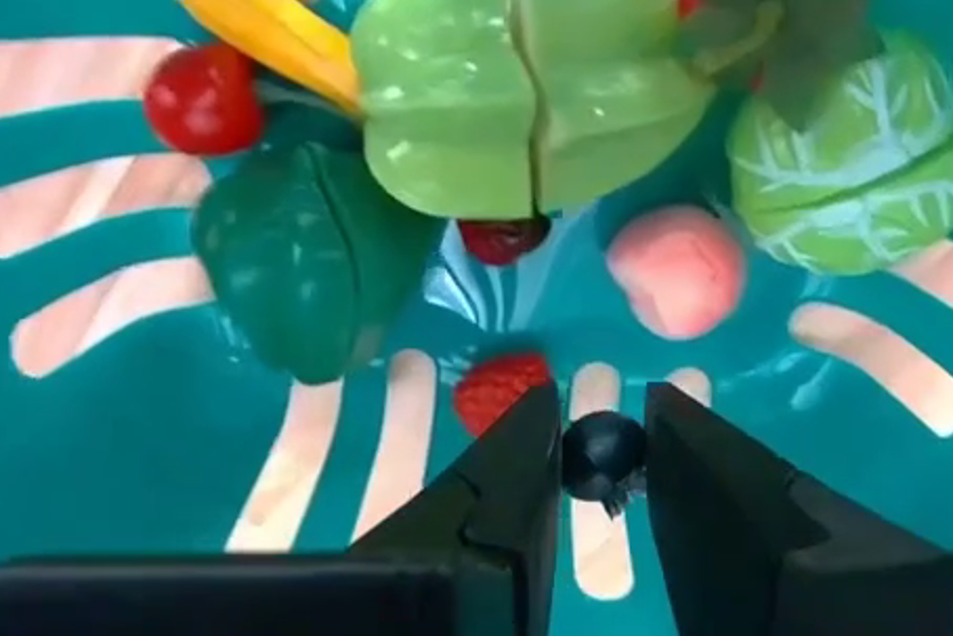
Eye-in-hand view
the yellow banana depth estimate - 15 cm.
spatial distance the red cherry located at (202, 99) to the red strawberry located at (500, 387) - 10 cm.
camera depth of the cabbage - 13 cm.
